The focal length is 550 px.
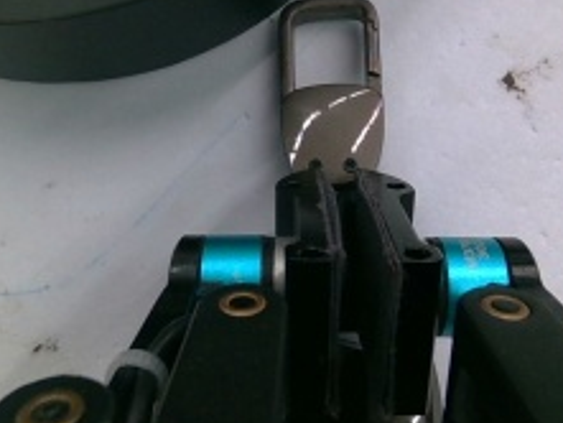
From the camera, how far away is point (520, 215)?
0.386 feet

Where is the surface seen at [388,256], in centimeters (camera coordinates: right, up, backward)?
(1.4, -0.6, -7.4)

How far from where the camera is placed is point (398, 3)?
0.404 ft

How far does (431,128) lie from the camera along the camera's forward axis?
12.0cm

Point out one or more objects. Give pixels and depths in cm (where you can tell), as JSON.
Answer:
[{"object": "little metal key-fob clip", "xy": [329, 95], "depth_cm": 9.8}, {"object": "black oval tray", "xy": [64, 1]}]

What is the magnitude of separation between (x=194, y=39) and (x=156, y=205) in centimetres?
3.5

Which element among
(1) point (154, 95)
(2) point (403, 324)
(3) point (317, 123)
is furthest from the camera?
(1) point (154, 95)

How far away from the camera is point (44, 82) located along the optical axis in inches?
4.63

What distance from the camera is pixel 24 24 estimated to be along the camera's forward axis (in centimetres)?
9.0

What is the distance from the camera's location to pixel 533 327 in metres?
0.07

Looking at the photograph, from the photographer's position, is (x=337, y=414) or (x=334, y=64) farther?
(x=334, y=64)

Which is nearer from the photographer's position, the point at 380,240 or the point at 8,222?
the point at 380,240

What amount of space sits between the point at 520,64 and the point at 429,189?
0.119 feet

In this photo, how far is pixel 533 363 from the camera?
0.197 feet

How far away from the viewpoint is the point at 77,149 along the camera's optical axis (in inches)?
4.58

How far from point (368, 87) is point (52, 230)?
7.0 cm

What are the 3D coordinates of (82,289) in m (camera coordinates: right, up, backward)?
(-0.040, -0.016, -0.113)

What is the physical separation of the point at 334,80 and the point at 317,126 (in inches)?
1.03
